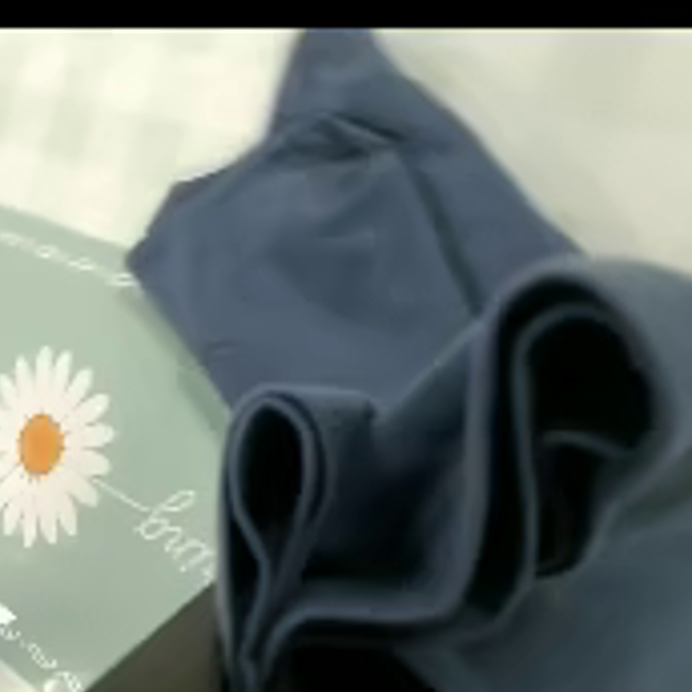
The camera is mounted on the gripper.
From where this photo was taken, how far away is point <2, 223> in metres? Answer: 0.638m
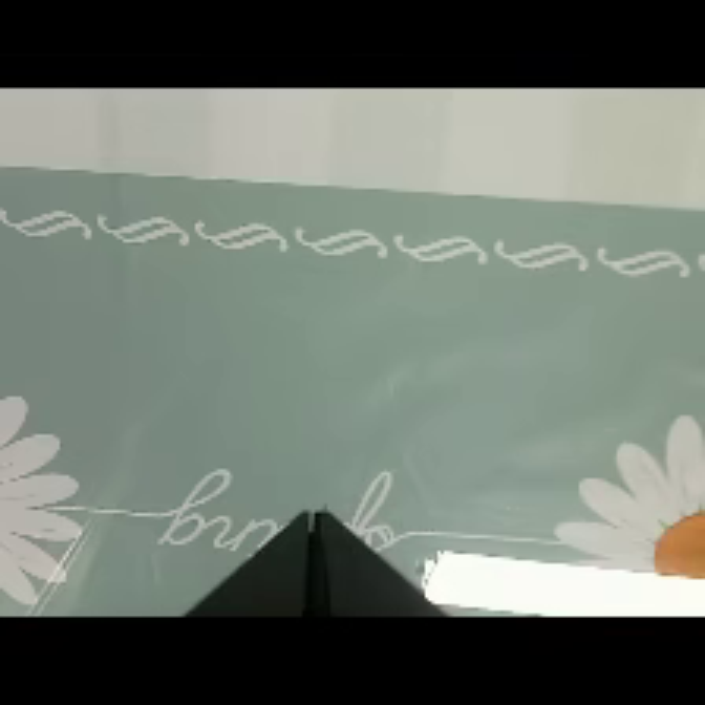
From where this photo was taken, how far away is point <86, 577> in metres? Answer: 0.338m
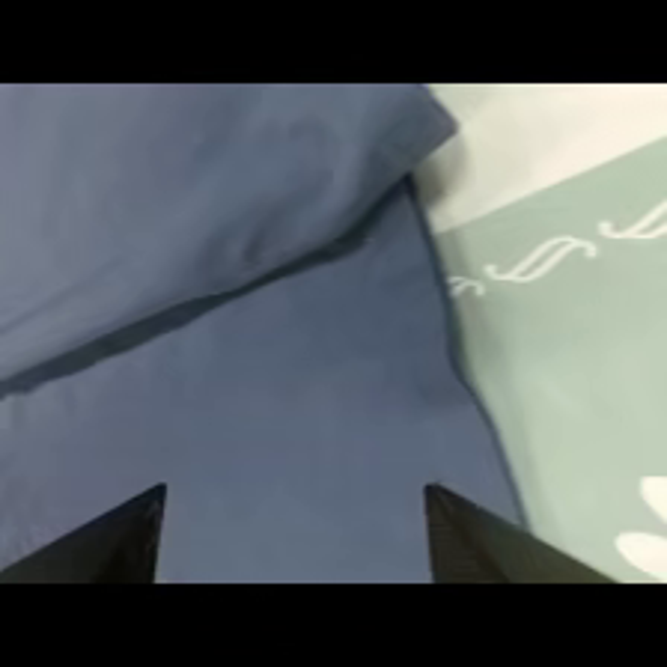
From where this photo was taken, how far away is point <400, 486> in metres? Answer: 0.269m
